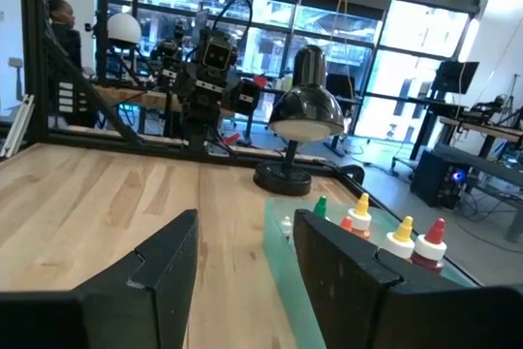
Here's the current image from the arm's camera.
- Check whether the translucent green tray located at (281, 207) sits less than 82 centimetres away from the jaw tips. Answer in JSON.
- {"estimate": true}
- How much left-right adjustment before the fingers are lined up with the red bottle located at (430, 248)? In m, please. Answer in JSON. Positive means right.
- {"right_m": 0.199}
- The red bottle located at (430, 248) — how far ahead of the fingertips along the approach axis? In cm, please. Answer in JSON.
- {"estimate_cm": 17.7}
